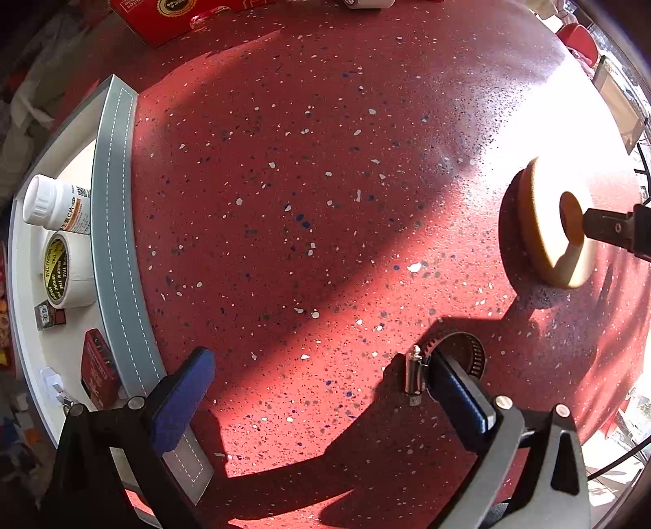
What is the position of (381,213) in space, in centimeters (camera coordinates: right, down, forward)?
(2.8, -2.9, 11.0)

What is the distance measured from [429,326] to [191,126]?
0.570 ft

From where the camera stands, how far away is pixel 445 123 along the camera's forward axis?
0.351 feet

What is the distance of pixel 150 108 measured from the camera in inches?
4.65

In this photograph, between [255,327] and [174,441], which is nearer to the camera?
[174,441]

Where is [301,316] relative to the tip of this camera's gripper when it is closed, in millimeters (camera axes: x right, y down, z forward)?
(-8, -17, -17)

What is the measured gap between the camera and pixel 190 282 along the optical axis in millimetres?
117

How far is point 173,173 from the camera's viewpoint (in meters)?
0.117

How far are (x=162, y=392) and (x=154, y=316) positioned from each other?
6.4cm

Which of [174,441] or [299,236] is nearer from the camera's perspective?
[174,441]

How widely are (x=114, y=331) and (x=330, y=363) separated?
106 millimetres

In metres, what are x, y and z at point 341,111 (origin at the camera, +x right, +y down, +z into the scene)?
(0.012, -0.087, 0.111)

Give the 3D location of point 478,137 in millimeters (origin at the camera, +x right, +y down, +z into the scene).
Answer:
(92, -80, 106)

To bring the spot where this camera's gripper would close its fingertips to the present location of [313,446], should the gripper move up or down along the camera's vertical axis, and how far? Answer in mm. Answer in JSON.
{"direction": "down", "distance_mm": 57}

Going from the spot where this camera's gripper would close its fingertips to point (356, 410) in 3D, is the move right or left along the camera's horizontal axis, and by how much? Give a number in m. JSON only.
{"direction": "right", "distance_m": 0.019}

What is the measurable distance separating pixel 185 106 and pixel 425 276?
0.175 m

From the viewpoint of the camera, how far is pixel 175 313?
0.118 metres

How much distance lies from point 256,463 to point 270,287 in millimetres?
108

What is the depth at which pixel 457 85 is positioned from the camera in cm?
10.5

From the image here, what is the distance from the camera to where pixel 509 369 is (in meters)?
0.106

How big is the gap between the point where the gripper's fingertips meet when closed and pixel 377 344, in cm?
3.4

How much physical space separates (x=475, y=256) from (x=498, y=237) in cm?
1.9

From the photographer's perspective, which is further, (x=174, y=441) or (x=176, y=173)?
(x=176, y=173)

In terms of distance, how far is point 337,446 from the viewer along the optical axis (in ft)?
0.371

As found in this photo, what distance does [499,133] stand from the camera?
0.342ft
